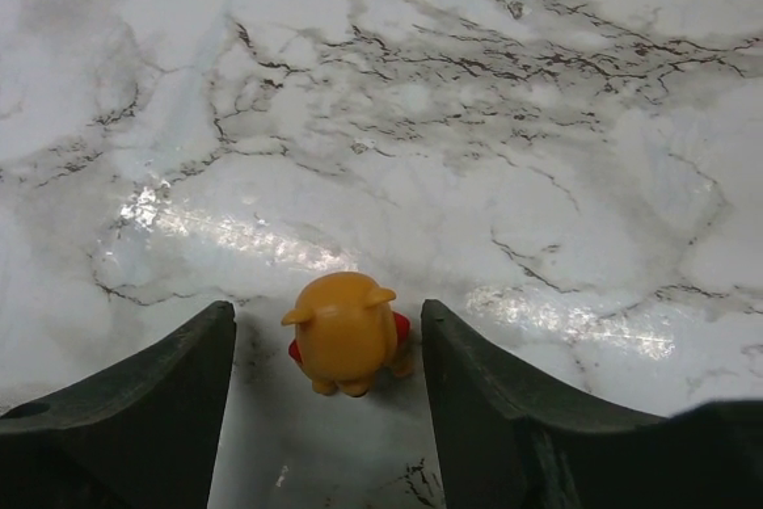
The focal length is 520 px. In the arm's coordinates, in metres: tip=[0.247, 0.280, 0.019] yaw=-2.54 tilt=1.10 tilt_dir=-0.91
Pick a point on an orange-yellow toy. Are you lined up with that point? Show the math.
Orange-yellow toy: pixel (350, 333)
Going straight down, the gripper lands at: (326, 316)
Error right in the image ≈ 0.012 m
Error up in the image ≈ -0.008 m
Image right, in the arm's axes = (cos(yaw), sin(yaw)) = (cos(-2.54), sin(-2.54)) = (-0.824, -0.566)
Image up, in the arm's axes = (-sin(yaw), cos(yaw)) = (0.566, -0.824)
Move = error right · image right + error up · image up = 0.012 · (-0.824, -0.566) + (-0.008) · (0.566, -0.824) = (-0.014, 0.000) m
Target = tip + move = (0.247, 0.280) + (-0.014, 0.000) = (0.233, 0.280) m
Distance to move = √((-0.014)² + 0.000²) = 0.014 m
Lined up (within 0.02 m)? 0.014 < 0.02, so yes
